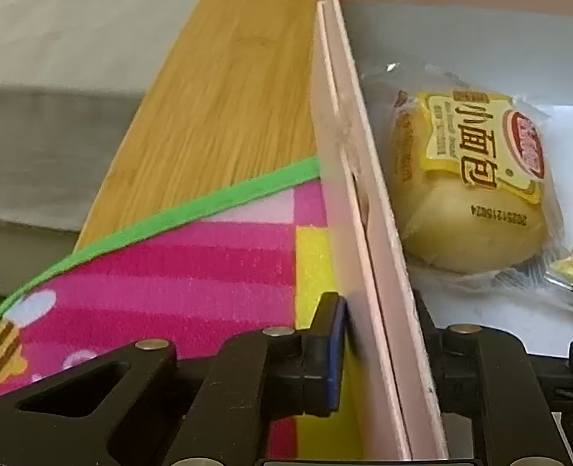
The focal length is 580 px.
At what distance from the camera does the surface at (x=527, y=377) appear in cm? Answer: Roughly 8.1 cm
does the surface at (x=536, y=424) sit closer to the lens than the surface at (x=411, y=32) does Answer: Yep
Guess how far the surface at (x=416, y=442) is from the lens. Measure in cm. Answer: Roughly 9.4 cm
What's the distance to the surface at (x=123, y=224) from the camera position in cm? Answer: Roughly 20.9 cm
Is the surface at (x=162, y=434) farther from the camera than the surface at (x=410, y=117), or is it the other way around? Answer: The surface at (x=410, y=117)
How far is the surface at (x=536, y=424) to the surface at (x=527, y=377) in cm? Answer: Roughly 1.3 cm
